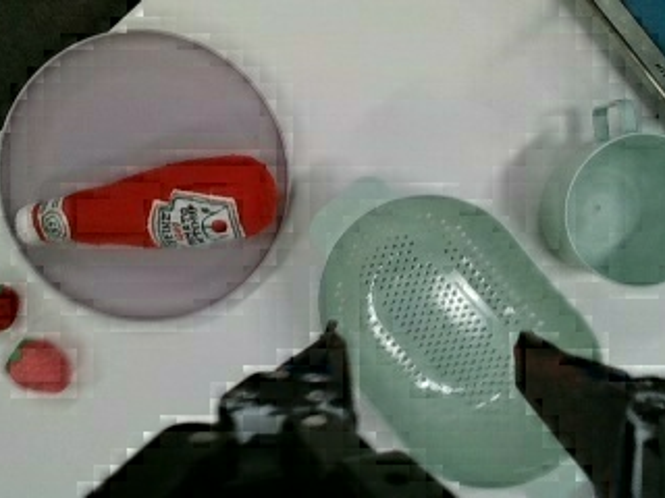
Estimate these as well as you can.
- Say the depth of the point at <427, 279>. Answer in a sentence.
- The point at <427, 279> lies at roughly 53.7 centimetres from the camera.
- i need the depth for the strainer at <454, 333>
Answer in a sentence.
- The distance between the camera and the strainer at <454, 333> comes out to 53.8 centimetres.
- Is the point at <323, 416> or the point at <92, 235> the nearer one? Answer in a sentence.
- The point at <323, 416> and the point at <92, 235> differ in depth, and the closer of them is the point at <323, 416>.
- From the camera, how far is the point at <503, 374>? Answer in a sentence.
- Along the camera's viewing axis, the point at <503, 374> is 53.9 centimetres out.
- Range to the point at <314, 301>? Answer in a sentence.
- The range from the camera to the point at <314, 301> is 57.0 centimetres.
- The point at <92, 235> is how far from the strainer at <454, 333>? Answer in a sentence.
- Measured point to point, the strainer at <454, 333> and the point at <92, 235> are 30.8 centimetres apart.
